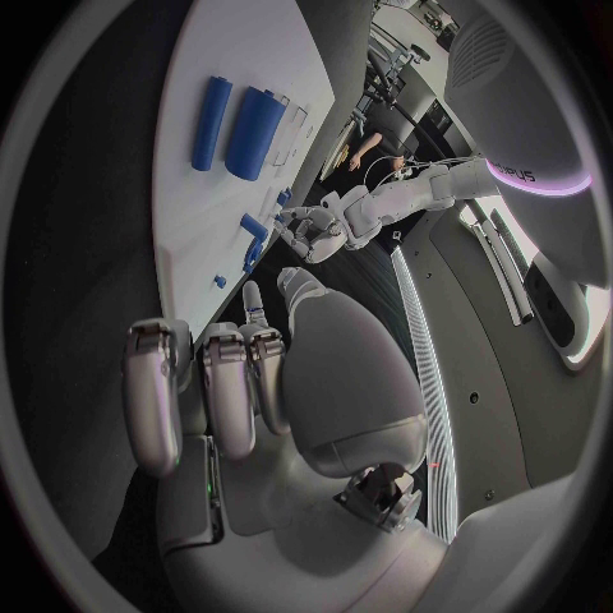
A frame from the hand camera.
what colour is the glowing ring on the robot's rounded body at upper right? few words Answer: pinkish purple
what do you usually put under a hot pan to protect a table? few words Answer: a trivet
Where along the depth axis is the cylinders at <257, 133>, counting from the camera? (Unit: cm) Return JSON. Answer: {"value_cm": 11}
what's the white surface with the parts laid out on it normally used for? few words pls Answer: holding things to work on
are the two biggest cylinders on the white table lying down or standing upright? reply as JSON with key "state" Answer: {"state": "lying down"}
